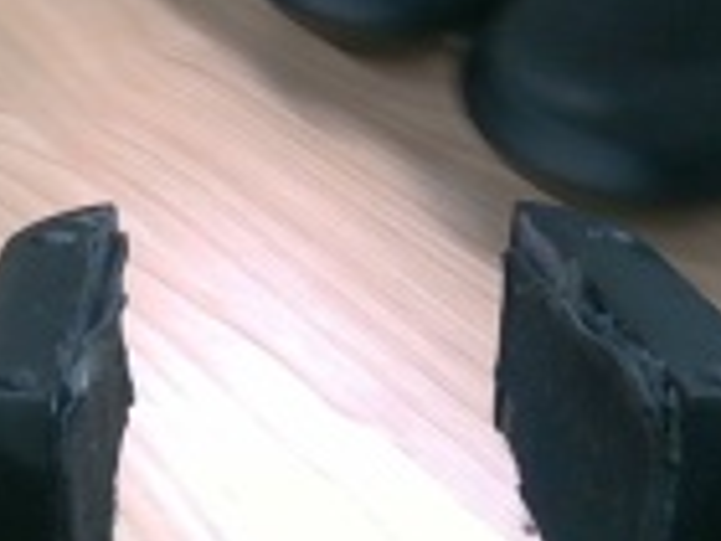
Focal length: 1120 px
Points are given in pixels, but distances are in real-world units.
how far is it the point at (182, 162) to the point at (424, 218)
about 2.9 inches
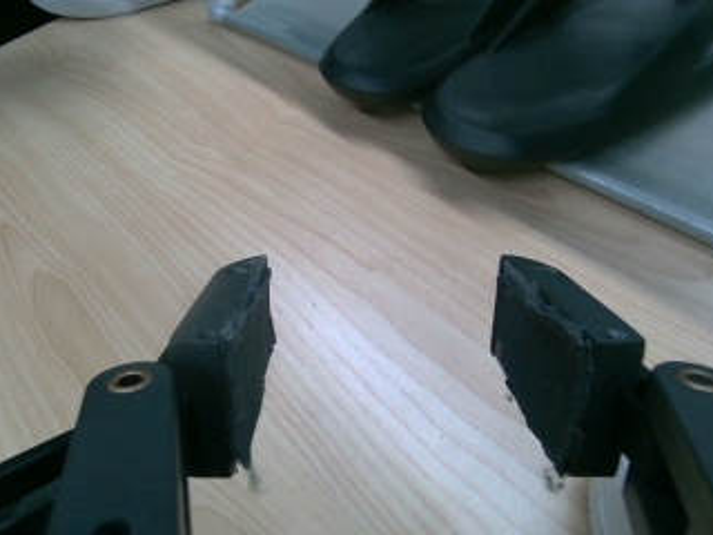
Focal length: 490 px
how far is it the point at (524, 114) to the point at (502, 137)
about 0.7 inches
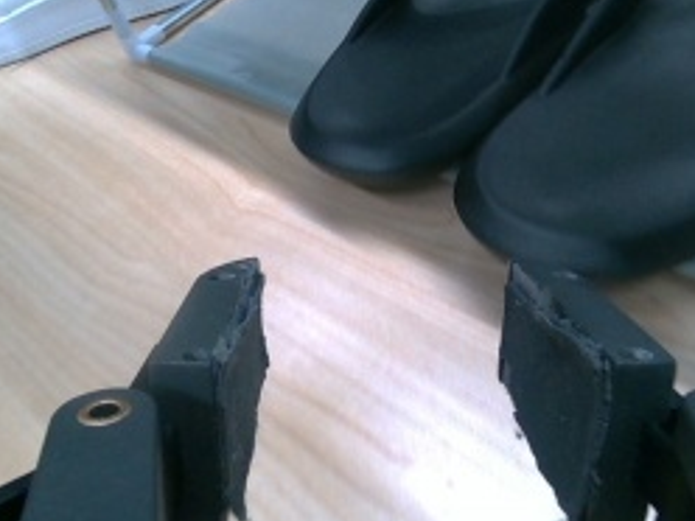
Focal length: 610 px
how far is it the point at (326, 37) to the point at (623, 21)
about 6.5 inches
